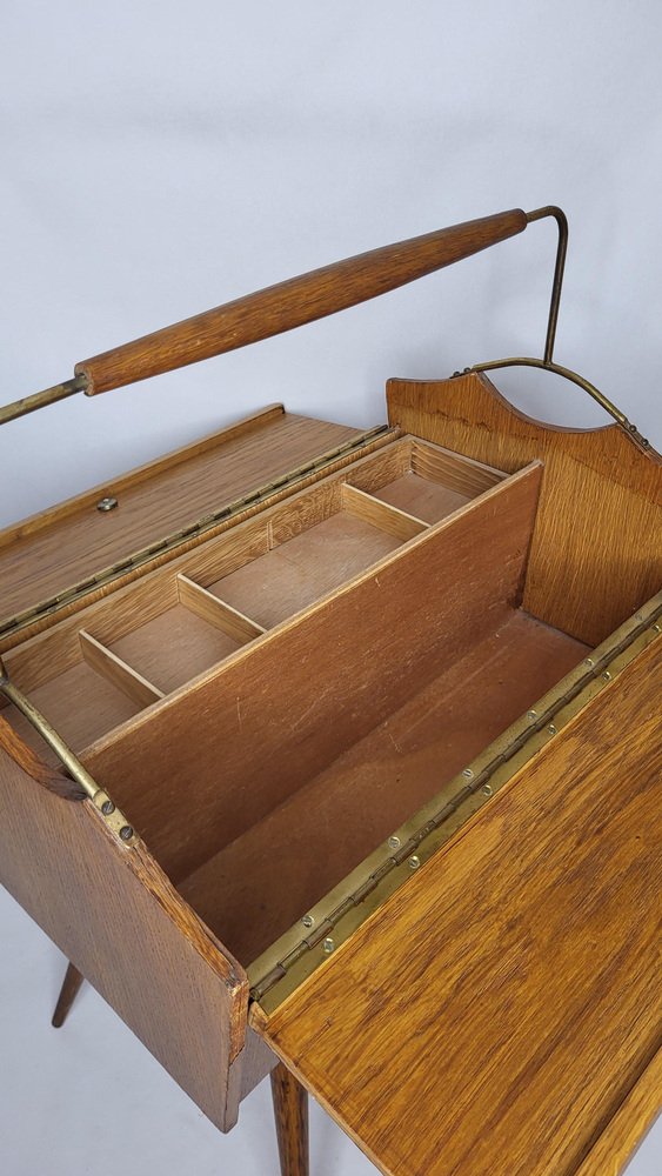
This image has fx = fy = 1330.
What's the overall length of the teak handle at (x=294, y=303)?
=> 25.9 centimeters
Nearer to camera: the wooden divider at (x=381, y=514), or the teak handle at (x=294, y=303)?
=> the teak handle
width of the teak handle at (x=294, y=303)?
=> 2.5 centimeters
